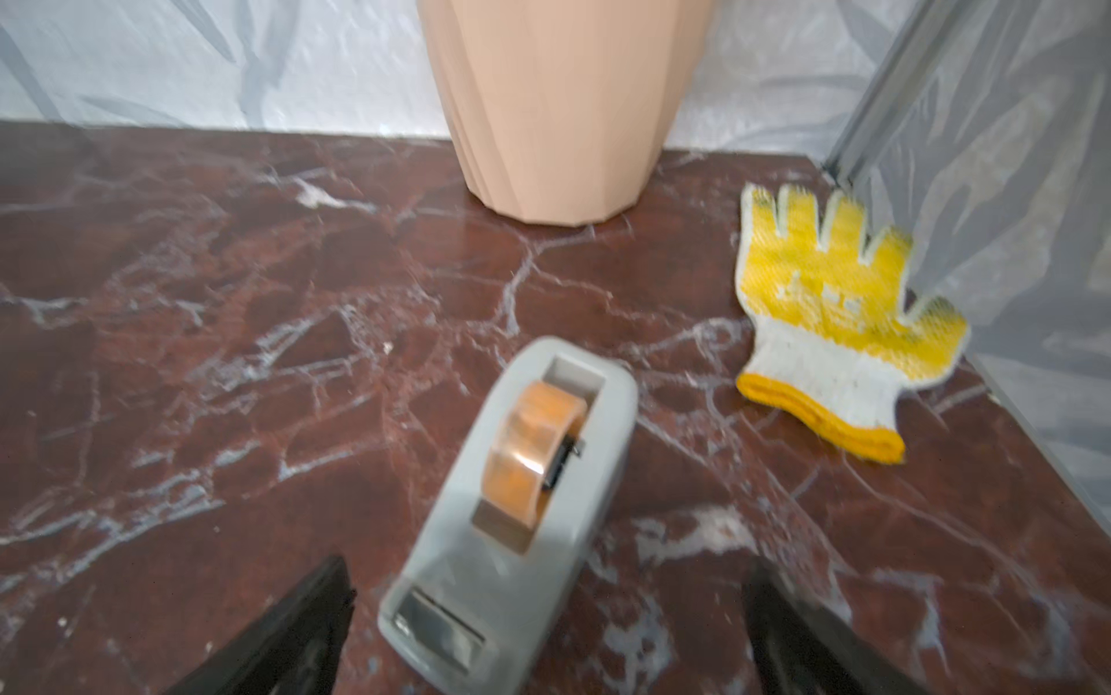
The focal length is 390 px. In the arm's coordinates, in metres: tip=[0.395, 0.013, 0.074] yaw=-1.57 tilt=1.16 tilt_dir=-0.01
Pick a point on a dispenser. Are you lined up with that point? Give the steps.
Dispenser: pixel (511, 523)
Spot straight below the gripper: (541, 603)
Gap right in the picture: about -0.011 m
Gap up in the picture: about 0.021 m
Picture right, in the arm's axes = (cos(yaw), sin(yaw)) = (cos(-1.57), sin(-1.57)) = (0.001, -1.000)
Picture up, in the arm's axes = (-sin(yaw), cos(yaw)) = (1.000, 0.001)
Move = gap right * picture right + gap up * picture up = -0.011 * (0.001, -1.000) + 0.021 * (1.000, 0.001) = (0.021, 0.011) m
Goal = tip + move = (0.395, 0.013) + (0.021, 0.011) = (0.416, 0.024) m
Length of the move = sqrt(0.021^2 + 0.011^2) = 0.024 m
Lined up (within 0.02 m)? 0.024 >= 0.02, so no
